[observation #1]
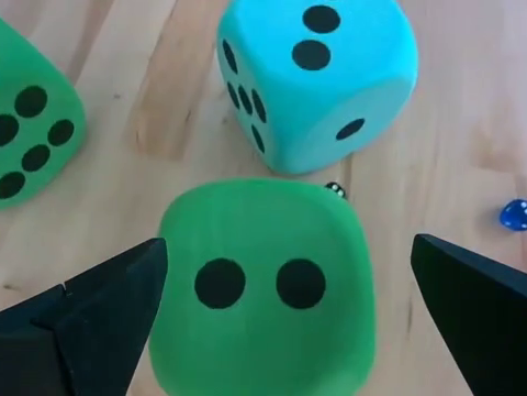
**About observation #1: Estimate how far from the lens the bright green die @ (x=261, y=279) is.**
The depth is 12.1 cm.

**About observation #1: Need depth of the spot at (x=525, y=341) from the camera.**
6.8 cm or so.

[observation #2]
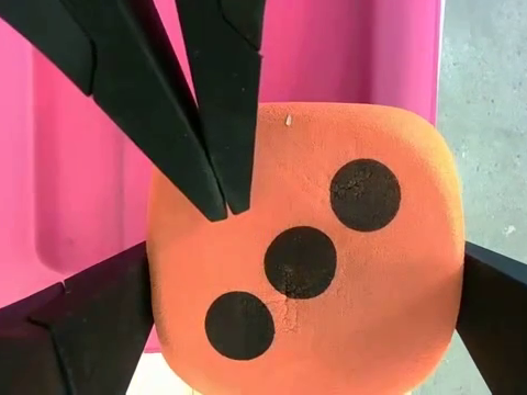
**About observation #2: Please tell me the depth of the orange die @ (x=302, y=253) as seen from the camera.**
About 8.4 cm.

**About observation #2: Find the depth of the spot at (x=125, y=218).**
19.6 cm from the camera.

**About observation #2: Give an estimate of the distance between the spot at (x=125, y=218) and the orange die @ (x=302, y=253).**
Roughly 14.0 cm.

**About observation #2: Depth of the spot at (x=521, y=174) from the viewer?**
Roughly 111.3 cm from the viewpoint.

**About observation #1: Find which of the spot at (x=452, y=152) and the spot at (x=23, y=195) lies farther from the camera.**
I'd go with the spot at (x=452, y=152).

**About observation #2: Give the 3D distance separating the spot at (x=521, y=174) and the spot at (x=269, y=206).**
My estimate is 132.1 cm.

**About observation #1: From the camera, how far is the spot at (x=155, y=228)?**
Maybe 20.6 cm.

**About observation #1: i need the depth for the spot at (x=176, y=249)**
It's 12.5 cm away.

